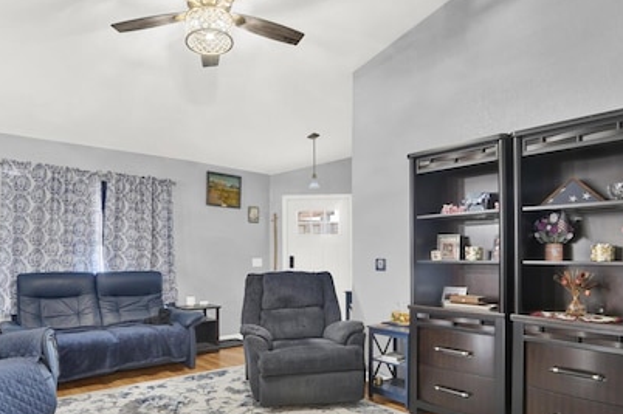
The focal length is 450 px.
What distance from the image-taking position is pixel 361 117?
4299 mm

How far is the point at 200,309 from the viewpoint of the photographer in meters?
5.22

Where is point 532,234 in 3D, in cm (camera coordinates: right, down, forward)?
(140, 19, 300)

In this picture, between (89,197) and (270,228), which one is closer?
(89,197)

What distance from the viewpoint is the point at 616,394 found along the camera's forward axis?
7.85ft

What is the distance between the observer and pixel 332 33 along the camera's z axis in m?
3.80

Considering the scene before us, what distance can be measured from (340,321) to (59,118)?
339 centimetres

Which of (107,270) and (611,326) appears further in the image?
(107,270)

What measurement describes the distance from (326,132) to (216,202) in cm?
182

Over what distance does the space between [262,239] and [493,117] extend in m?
3.87

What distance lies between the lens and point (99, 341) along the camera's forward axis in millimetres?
3755

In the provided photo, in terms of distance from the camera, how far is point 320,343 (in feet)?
11.1

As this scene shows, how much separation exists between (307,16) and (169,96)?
1600mm

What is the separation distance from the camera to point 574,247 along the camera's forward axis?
297cm

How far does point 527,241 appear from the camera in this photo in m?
2.99

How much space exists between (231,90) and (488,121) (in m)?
2.30

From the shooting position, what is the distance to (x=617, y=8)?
9.62ft

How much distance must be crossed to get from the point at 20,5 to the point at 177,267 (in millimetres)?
3398

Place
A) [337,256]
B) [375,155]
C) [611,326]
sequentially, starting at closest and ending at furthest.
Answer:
[611,326]
[375,155]
[337,256]

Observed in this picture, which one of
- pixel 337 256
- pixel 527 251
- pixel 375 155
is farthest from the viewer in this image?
pixel 337 256

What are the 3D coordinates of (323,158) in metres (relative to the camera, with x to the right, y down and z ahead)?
(0.13, -0.62, 6.02)

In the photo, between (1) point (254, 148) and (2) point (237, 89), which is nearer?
(2) point (237, 89)

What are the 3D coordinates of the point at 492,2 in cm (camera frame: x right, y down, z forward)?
(127, -145, 350)
